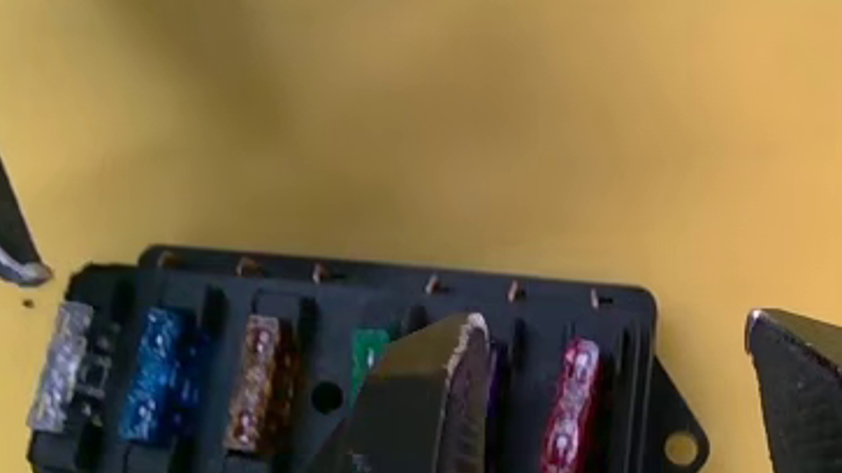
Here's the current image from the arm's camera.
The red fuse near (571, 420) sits 12.8 cm from the camera.
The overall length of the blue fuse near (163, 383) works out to 2.0 cm.
